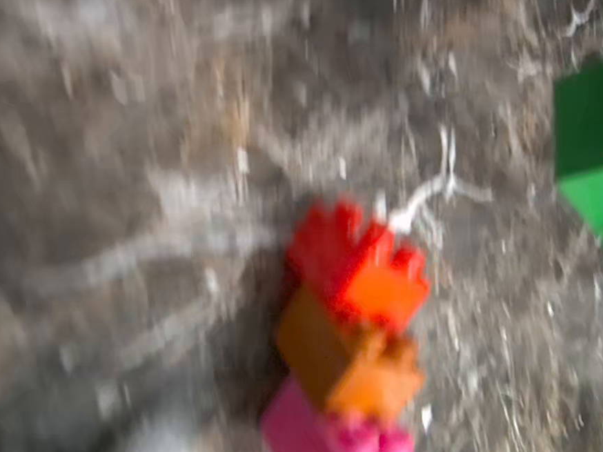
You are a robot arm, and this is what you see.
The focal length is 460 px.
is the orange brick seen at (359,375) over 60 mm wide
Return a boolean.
False

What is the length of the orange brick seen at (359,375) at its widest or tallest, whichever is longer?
About 44 mm.

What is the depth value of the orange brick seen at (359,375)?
About 121 mm.

